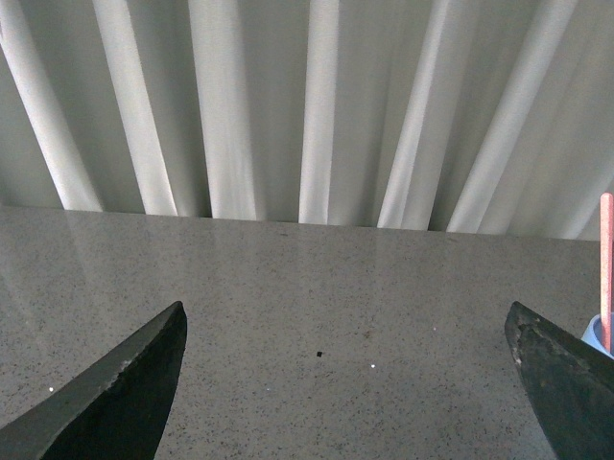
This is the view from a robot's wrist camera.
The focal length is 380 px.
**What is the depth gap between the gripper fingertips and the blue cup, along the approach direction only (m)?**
Approx. 0.161m.

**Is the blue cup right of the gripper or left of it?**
Right.

